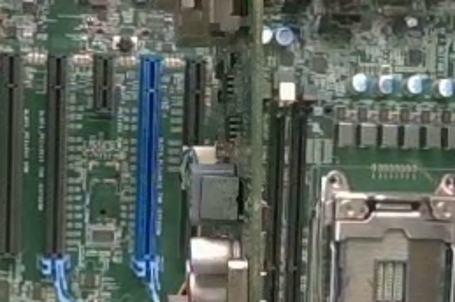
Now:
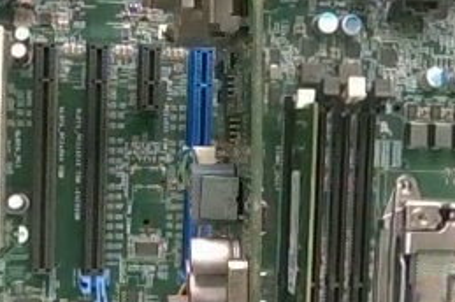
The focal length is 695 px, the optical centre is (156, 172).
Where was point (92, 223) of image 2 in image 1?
[53, 213]
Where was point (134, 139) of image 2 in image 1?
[91, 138]
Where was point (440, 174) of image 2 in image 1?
[367, 170]
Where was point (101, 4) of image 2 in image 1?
[61, 18]
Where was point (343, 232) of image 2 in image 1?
[279, 221]
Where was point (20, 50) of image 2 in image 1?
out of view
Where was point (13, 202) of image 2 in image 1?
out of view
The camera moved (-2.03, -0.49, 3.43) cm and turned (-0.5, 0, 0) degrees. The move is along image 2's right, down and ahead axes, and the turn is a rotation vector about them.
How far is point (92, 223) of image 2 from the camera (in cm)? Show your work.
Same point in image 1: (53, 213)
Lens distortion: small
Corrected for the turn = (53, 213) rotated by (0.5, 0, 0) degrees = (53, 207)
Disparity in x = 53 - 92 = -39 px
Pixels from centre = 53 - 156 = -103 px
Depth = (focal length * move right - pixels from centre * move ahead) / disparity = (695 * (-2.03) - (-103) * 3.43) / (-39) = (-1410.85 - (-353.29)) / (-39) = -1057.56 / (-39) = 27.1 cm
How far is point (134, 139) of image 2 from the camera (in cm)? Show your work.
Same point in image 1: (91, 138)
Lens distortion: small
Corrected for the turn = (91, 138) rotated by (0.5, 0, 0) degrees = (91, 132)
Disparity in x = 91 - 134 = -43 px
Pixels from centre = 91 - 156 = -65 px
Depth = (focal length * move right - pixels from centre * move ahead) / disparity = (695 * (-2.03) - (-65) * 3.43) / (-43) = (-1410.85 - (-222.95)) / (-43) = -1187.9 / (-43) = 27.6 cm
